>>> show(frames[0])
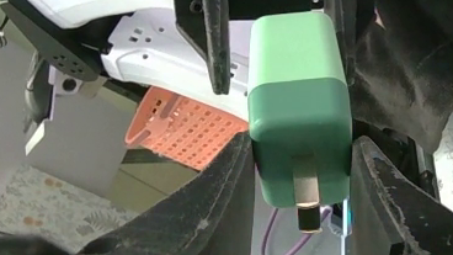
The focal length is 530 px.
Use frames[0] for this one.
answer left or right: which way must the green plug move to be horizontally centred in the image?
left
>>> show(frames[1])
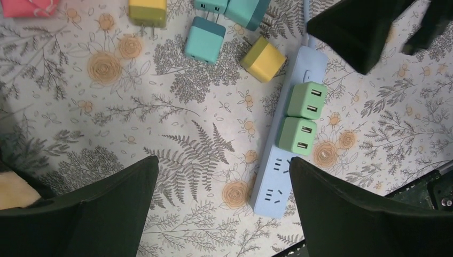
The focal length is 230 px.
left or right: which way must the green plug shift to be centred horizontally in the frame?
left
